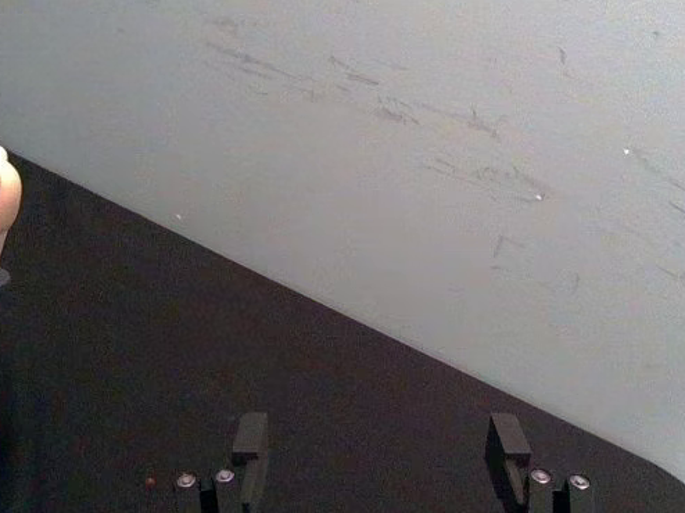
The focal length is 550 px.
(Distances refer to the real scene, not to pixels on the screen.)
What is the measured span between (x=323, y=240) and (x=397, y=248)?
0.198ft

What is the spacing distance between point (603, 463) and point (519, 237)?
0.583 ft

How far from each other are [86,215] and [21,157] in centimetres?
11.0

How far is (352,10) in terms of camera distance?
0.375 metres

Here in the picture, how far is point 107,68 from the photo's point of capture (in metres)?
0.446

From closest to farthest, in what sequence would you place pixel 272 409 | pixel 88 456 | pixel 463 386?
pixel 88 456, pixel 272 409, pixel 463 386

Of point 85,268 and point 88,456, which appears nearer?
point 88,456

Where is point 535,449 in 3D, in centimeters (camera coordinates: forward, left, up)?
(38.2, -13.7, -13.7)

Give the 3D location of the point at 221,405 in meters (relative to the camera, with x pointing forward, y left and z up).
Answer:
(0.328, 0.073, -0.090)

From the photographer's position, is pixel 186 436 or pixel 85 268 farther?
pixel 85 268

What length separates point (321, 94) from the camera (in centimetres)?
40.2

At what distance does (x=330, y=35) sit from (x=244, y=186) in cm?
13.7

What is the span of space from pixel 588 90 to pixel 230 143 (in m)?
0.264

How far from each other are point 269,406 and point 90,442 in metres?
0.102

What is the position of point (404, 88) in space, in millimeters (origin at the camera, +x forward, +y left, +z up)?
(382, -43, 118)

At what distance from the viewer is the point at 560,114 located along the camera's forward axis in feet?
1.173

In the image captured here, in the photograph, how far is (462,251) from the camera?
41.0 centimetres

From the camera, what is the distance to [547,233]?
1.269 ft

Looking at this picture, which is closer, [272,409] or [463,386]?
[272,409]

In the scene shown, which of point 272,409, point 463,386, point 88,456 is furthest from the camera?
point 463,386

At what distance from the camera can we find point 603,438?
1.364ft

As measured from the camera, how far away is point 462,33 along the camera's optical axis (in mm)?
359

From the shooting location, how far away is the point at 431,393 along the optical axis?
1.307 ft
